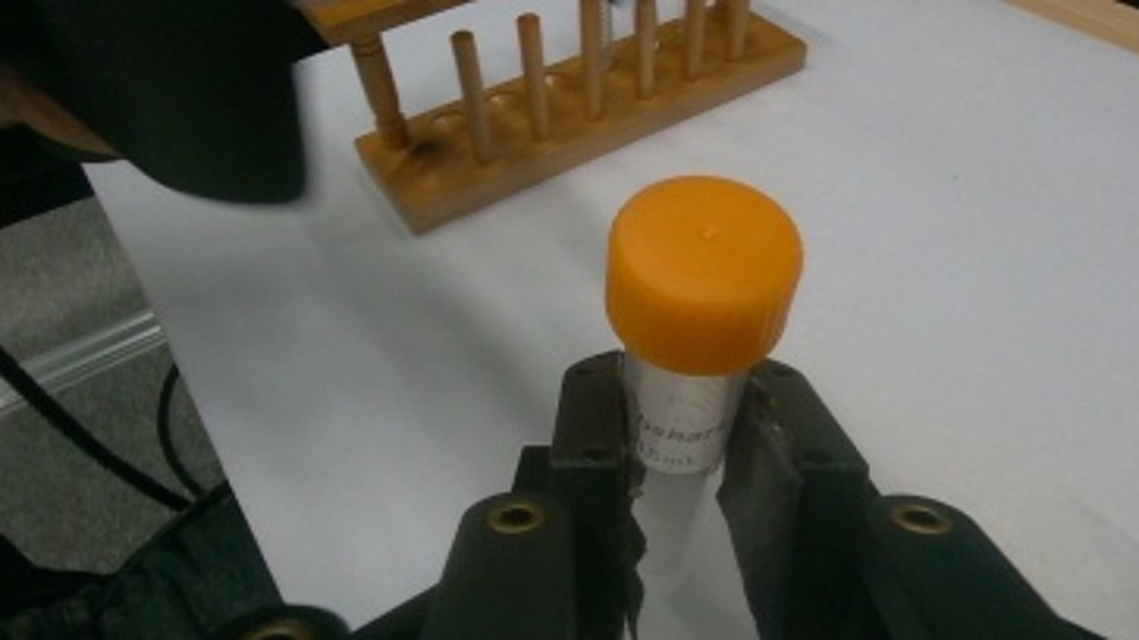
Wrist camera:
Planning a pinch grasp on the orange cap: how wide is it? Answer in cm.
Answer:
1.6 cm
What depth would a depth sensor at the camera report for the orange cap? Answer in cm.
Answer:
5.9 cm
